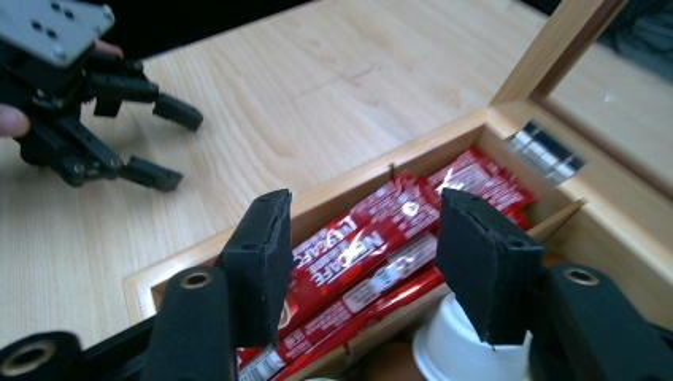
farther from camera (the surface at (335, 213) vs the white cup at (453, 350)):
The surface at (335, 213).
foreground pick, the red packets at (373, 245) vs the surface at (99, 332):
The red packets at (373, 245).
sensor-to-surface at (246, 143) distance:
31.0 centimetres.
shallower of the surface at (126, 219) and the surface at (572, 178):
The surface at (572, 178).
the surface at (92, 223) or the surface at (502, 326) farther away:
The surface at (92, 223).
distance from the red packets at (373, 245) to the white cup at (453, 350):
5.6 centimetres.
